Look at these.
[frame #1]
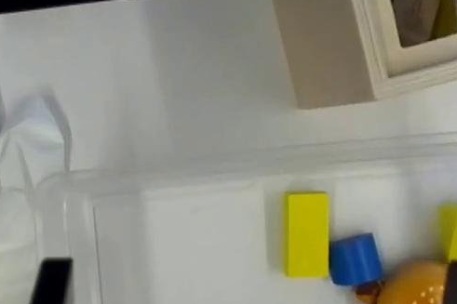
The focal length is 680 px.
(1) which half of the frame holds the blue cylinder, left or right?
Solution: Right
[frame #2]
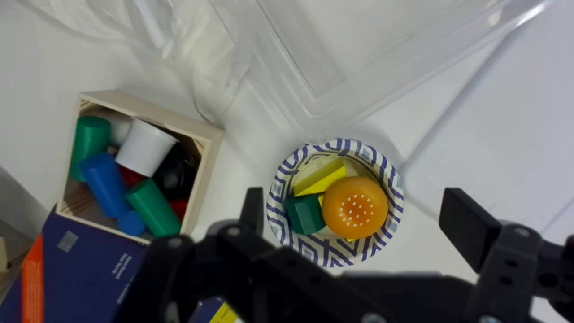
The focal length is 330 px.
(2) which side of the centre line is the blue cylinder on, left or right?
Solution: Left
